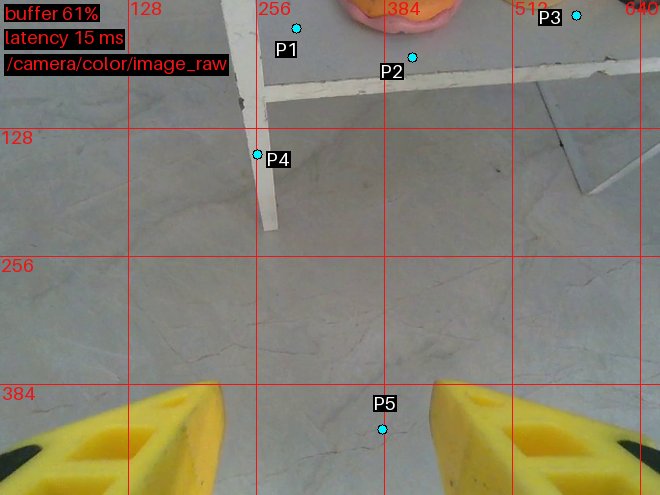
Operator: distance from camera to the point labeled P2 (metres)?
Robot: about 0.19 m
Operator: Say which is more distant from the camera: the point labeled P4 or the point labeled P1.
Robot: the point labeled P4
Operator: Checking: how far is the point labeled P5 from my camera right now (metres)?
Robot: about 0.28 m
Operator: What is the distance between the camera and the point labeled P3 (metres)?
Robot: about 0.20 m
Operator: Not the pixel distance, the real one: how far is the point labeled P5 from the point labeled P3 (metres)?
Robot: about 0.27 m
